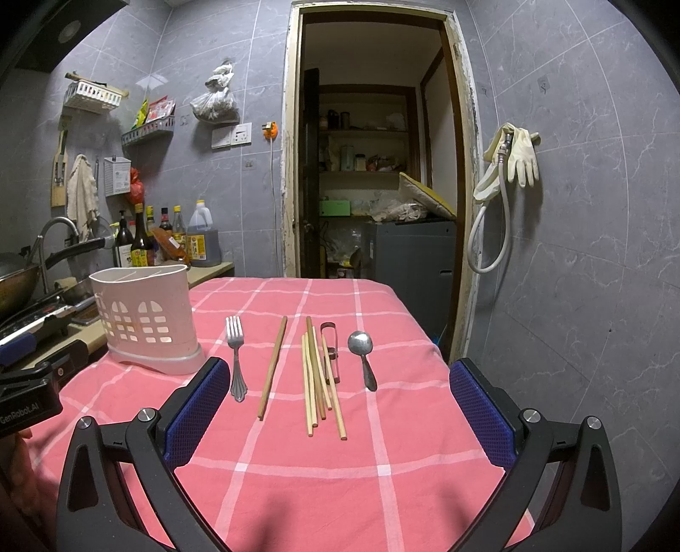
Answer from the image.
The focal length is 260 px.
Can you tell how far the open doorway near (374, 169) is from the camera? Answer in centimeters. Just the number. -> 206.0
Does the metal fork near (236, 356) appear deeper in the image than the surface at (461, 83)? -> No
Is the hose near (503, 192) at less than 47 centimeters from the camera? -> No
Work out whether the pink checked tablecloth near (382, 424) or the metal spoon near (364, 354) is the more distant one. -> metal spoon
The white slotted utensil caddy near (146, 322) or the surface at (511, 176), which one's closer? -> white slotted utensil caddy near (146, 322)
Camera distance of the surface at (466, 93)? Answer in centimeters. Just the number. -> 76.4
